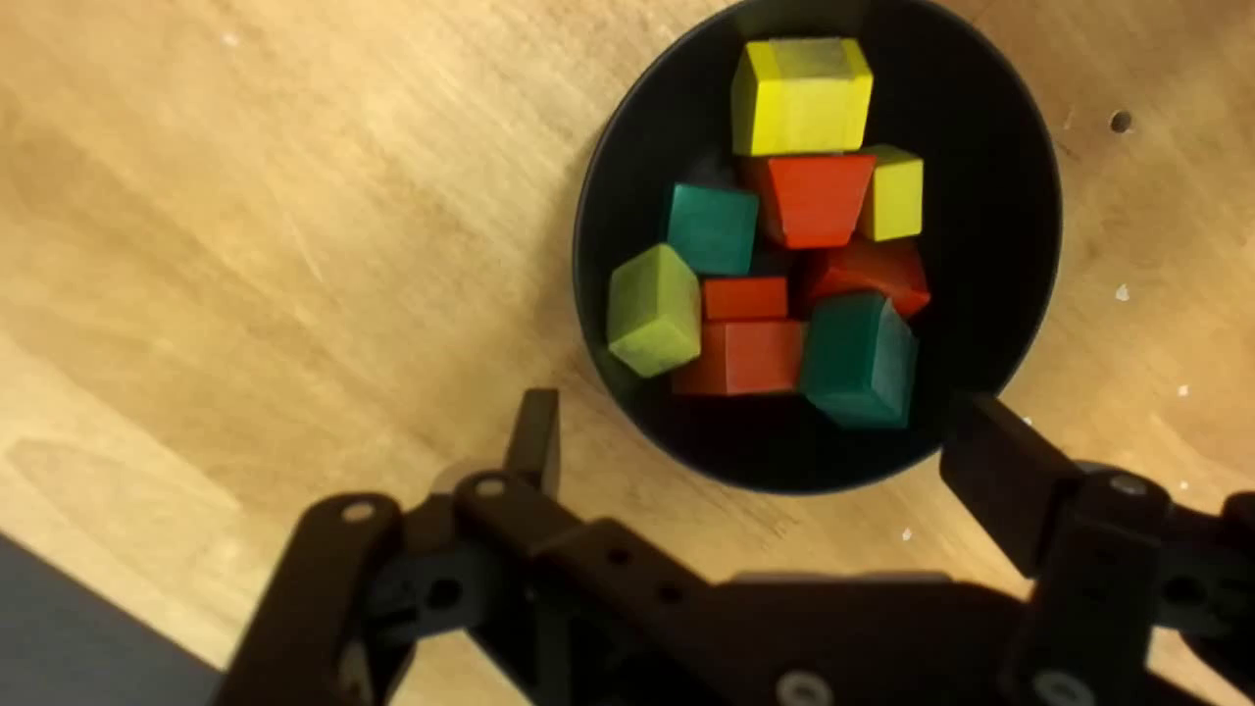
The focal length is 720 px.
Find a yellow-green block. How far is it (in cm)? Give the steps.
Pixel: (890, 219)
Edge pixels: (889, 239), (892, 146)
Apparent span = √((892 - 889)² + (239 - 146)²) = 93 px
Physical span ≈ 3.5 cm
Depth = focal length × physical span / apparent span = 720 × 3.5 / 93 = 27.1 cm
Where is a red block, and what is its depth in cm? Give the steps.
Pixel: (812, 187)
Edge pixels: (809, 156), (813, 247)
Apparent span = √((813 - 809)² + (247 - 156)²) = 91 px
Physical span ≈ 3.3 cm
Depth = focal length × physical span / apparent span = 720 × 3.3 / 91 = 26.1 cm
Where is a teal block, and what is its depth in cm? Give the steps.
Pixel: (712, 219)
Edge pixels: (667, 225), (753, 236)
Apparent span = √((753 - 667)² + (236 - 225)²) = 87 px
Physical span ≈ 3.4 cm
Depth = focal length × physical span / apparent span = 720 × 3.4 / 87 = 28.1 cm
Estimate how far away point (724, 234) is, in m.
0.275
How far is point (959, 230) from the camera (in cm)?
28.5
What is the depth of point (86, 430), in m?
0.291
